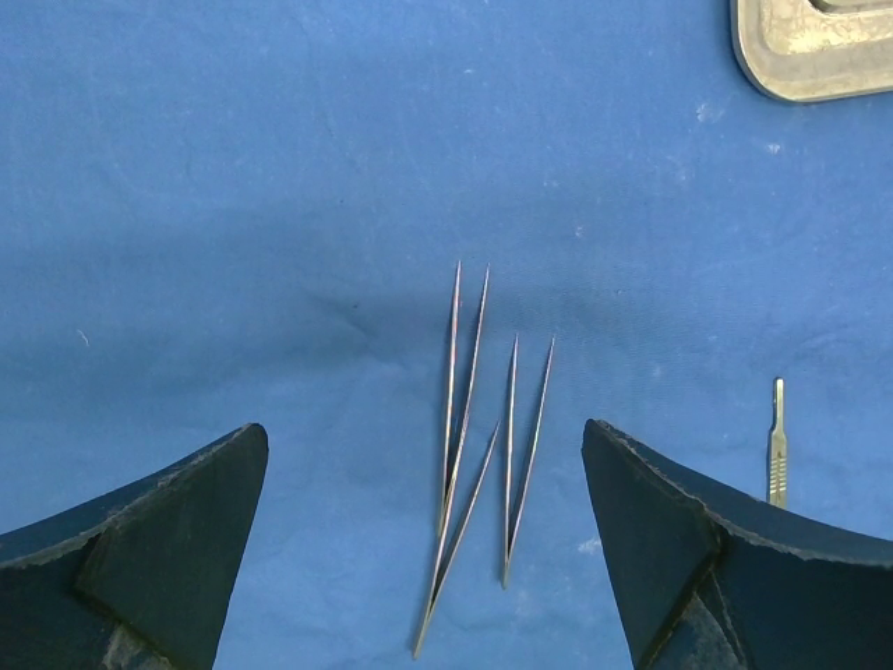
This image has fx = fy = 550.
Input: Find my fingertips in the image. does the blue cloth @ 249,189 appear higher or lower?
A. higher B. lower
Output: A
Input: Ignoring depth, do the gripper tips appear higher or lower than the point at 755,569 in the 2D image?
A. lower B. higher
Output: B
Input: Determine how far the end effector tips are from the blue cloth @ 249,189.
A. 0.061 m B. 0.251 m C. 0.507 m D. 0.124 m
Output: D
